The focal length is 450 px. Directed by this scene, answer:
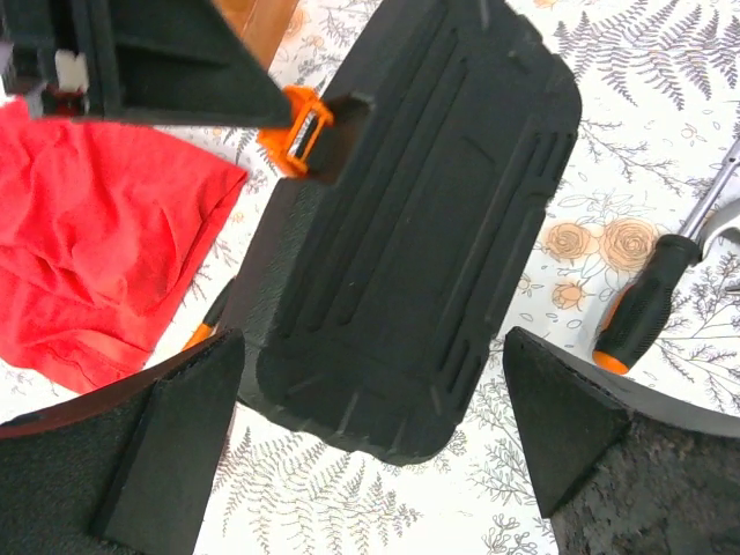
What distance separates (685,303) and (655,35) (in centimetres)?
20.9

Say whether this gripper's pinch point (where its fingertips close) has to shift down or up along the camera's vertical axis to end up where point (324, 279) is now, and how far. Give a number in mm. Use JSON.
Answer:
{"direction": "up", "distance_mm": 20}

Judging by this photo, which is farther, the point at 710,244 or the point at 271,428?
the point at 271,428

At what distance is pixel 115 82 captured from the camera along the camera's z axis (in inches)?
5.47

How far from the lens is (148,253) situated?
34.7cm

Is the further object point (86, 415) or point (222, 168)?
point (222, 168)

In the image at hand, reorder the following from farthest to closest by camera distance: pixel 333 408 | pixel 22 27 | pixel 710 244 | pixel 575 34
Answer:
pixel 575 34, pixel 710 244, pixel 333 408, pixel 22 27

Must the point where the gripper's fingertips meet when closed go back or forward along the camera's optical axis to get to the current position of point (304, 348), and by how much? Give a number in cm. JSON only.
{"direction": "forward", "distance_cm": 3.8}

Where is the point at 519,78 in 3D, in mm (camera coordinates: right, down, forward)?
(76, -107, 236)

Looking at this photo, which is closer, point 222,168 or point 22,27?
point 22,27

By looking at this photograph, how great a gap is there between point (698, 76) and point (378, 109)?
27.9 centimetres

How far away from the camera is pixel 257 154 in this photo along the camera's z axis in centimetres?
39.9

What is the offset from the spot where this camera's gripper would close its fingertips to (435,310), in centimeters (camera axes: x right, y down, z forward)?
(3.1, -0.5, 7.3)

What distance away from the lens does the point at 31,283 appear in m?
0.40

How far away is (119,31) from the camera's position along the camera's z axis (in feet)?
0.48

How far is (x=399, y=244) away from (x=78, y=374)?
1.052 ft

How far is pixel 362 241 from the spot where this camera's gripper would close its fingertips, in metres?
0.06

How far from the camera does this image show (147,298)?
1.142 feet

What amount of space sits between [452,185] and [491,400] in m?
0.16

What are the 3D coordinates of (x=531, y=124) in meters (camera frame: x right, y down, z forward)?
(0.085, -0.086, 0.243)

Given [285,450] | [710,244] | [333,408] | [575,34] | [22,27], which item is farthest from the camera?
[575,34]

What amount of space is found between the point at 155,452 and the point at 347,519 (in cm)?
25.0

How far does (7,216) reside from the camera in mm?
402

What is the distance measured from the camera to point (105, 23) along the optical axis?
133 mm

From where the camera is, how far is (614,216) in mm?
315

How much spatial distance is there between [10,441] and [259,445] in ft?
0.97

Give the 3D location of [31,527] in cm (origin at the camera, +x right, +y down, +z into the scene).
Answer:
(-4.7, 3.4, 6.2)
